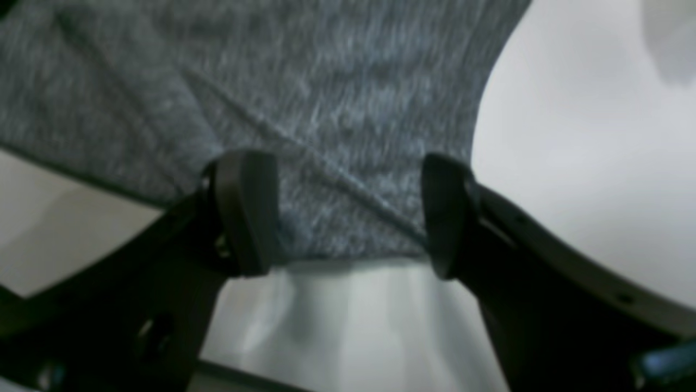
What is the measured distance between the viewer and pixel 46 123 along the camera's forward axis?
4.56 inches

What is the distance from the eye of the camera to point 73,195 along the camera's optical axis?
11.8cm

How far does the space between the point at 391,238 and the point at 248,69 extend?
0.103 metres

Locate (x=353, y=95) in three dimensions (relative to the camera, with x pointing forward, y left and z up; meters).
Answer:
(0.142, -0.002, 0.048)

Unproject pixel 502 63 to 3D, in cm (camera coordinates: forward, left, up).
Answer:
(16.1, -8.3, 7.2)

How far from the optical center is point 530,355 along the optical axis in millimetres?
64

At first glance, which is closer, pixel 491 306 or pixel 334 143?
pixel 491 306

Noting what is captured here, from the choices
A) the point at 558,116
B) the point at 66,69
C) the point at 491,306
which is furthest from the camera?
the point at 558,116

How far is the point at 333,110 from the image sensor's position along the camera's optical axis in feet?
0.459

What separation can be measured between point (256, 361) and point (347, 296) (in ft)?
0.161

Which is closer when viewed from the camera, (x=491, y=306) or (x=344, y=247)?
(x=491, y=306)

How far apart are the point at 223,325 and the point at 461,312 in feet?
0.378

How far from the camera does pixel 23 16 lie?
0.374ft

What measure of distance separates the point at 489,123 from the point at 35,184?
206mm

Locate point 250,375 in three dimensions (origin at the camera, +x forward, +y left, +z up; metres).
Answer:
(0.130, 0.043, -0.078)

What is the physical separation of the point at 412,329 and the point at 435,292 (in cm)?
2.2

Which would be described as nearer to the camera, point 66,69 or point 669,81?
point 66,69

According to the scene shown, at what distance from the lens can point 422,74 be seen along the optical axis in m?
0.151

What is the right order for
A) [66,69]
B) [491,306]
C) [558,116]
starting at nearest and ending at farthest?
[491,306], [66,69], [558,116]

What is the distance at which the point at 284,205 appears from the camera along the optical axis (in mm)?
135

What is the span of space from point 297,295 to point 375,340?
0.044 m

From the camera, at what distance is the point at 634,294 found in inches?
1.96

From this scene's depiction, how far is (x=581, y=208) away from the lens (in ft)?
0.554
